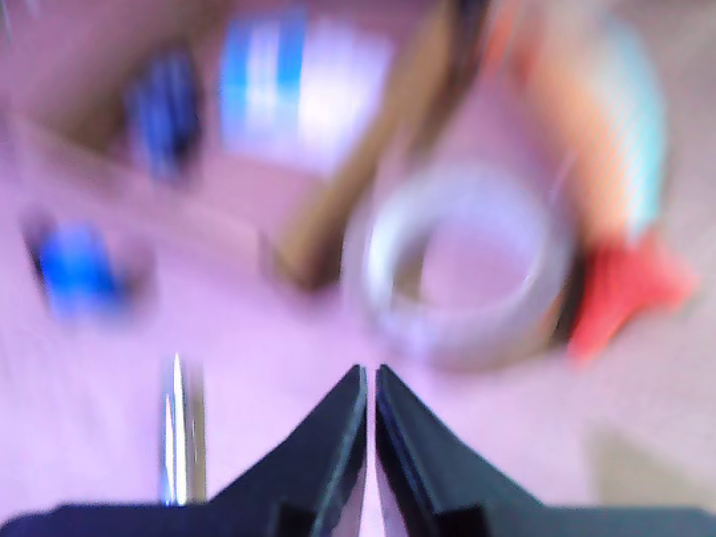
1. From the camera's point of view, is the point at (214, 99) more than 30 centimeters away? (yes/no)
yes
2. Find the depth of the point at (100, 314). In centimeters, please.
37
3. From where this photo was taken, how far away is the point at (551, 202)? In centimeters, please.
34
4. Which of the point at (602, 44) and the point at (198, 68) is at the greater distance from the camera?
point at (198, 68)
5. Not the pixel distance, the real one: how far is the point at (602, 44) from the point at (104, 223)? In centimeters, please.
34
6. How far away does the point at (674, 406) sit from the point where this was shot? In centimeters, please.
27
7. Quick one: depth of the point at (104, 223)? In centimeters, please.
43
